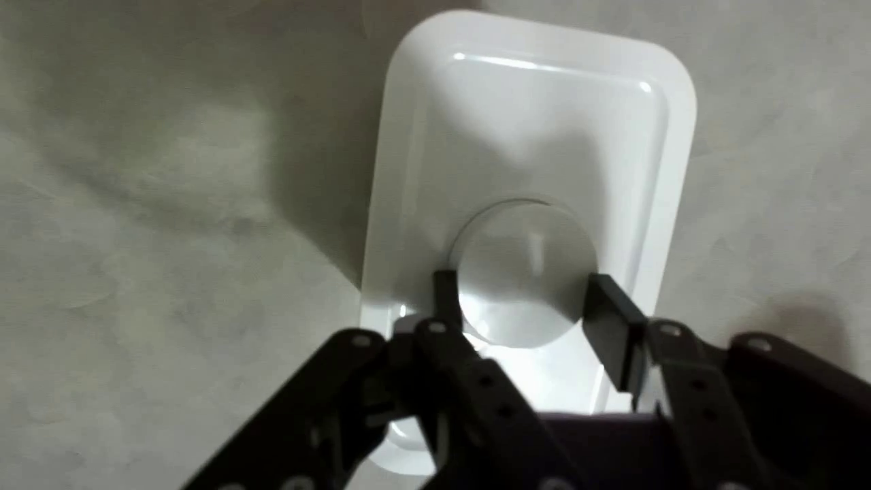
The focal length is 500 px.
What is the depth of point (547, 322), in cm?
16.4
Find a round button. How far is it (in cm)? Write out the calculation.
Position in the image: (524, 264)
Edge pixels: (511, 202), (542, 345)
Size in pixels = sqrt((542 - 511)**2 + (345 - 202)**2) = 146 px
Real size ~ 4.9 cm
Distance = focal length * real size / size in pixels = 500 * 4.9 / 146 = 16.8 cm
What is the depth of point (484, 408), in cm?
8.8
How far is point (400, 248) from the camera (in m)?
0.162
